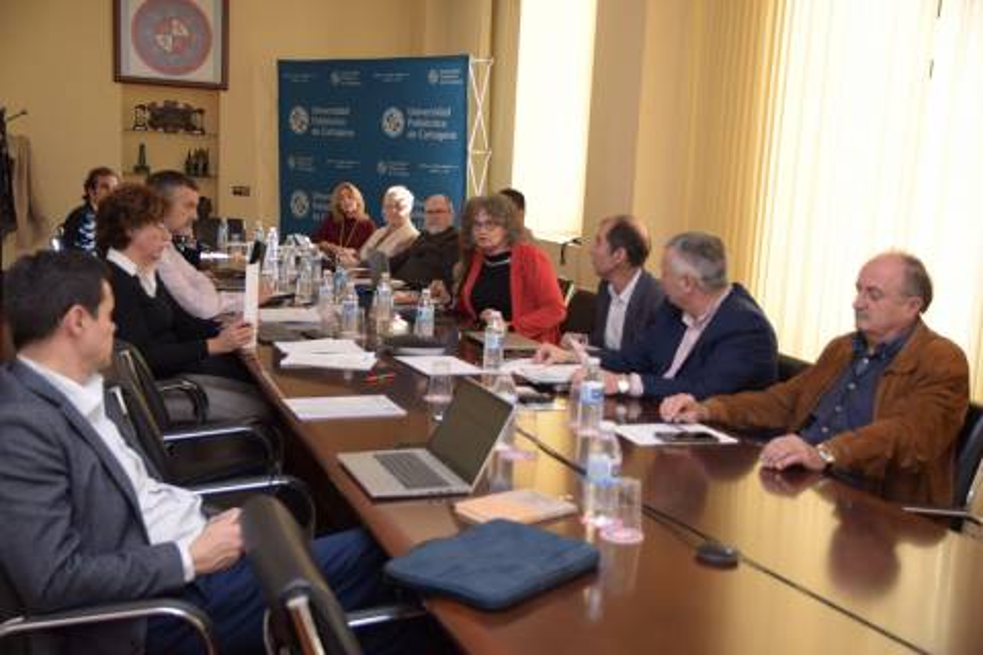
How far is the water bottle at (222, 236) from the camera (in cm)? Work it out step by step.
Edge pixels: (223, 218), (221, 250)
Real size ≈ 24.1 cm
Size in the image = √((223 − 221)² + (250 − 218)²) = 32 px
Focal length ≈ 1000 px
Depth = focal length × real size ÷ size in the image = 1000 × 24.1 ÷ 32 = 753.1 cm
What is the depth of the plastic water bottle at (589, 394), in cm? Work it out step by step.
Edge pixels: (590, 357), (590, 430)
Real size ≈ 19.4 cm
Size in the image = 430 − 357 = 73 px
Depth = focal length × real size ÷ size in the image = 1000 × 19.4 ÷ 73 = 265.8 cm
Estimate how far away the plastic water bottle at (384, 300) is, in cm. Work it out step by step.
Edge pixels: (384, 272), (381, 336)
Real size ≈ 27.2 cm
Size in the image = √((384 − 381)² + (336 − 272)²) = 64 px
Depth = focal length × real size ÷ size in the image = 1000 × 27.2 ÷ 64 = 425.0 cm
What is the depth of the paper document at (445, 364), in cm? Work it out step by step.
Edge pixels: (395, 356), (481, 372)
Real size ≈ 29.6 cm
Size in the image = √((481 − 395)² + (372 − 356)²) = 87 px
Depth = focal length × real size ÷ size in the image = 1000 × 29.6 ÷ 87 = 340.2 cm
